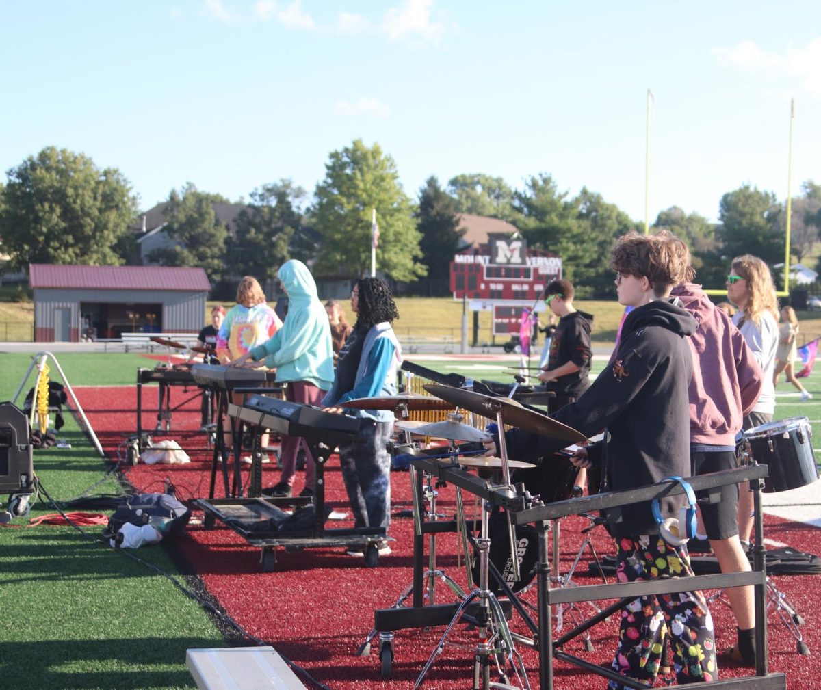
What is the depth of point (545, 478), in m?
4.453
